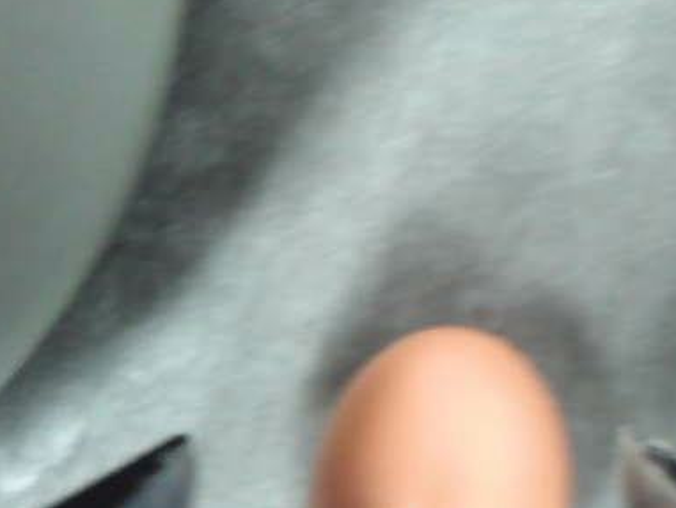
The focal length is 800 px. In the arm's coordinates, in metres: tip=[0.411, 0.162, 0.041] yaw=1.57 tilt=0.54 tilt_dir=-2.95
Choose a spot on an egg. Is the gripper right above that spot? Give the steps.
Egg: pixel (440, 471)
Going straight down, the gripper lands at: (421, 456)
Error right in the image ≈ 0.004 m
Error up in the image ≈ -0.002 m
Image right, in the arm's axes = (cos(yaw), sin(yaw)) = (cos(1.57), sin(1.57)) = (0.001, 1.000)
Image up, in the arm's axes = (-sin(yaw), cos(yaw)) = (-1.000, 0.001)
Move = error right * image right + error up * image up = 0.004 * (0.001, 1.000) + (-0.002) * (-1.000, 0.001) = (0.002, 0.004) m
Goal = tip + move = (0.411, 0.162) + (0.002, 0.004) = (0.413, 0.166) m
Distance to move = sqrt(0.002^2 + 0.004^2) = 0.004 m
Lined up (within 0.02 m)? 0.004 < 0.02, so yes
